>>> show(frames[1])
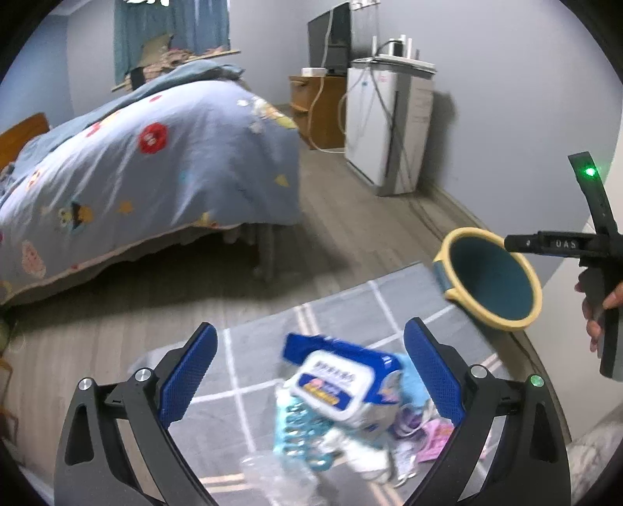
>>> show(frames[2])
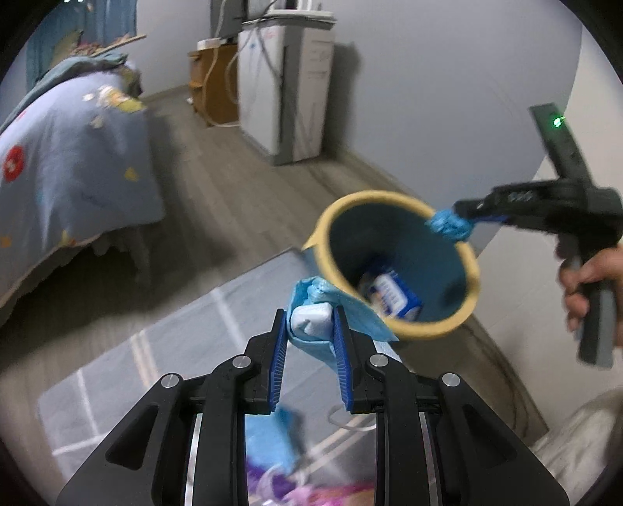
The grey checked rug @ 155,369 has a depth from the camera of 8.4 in.
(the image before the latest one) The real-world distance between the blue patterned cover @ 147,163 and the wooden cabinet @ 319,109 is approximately 45.4 in.
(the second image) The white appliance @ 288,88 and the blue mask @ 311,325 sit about 32.8 in from each other.
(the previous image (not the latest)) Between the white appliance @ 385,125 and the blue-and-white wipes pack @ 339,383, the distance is 36.1 in.
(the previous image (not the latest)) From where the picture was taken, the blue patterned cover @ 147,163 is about 16.8 in away.
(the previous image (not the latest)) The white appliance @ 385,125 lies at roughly 32.0 in from the camera.
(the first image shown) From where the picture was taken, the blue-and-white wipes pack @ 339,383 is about 8.7 in away.
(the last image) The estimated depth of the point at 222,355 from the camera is 9.4 in.
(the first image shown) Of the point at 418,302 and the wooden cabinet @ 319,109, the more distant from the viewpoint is the wooden cabinet @ 319,109.
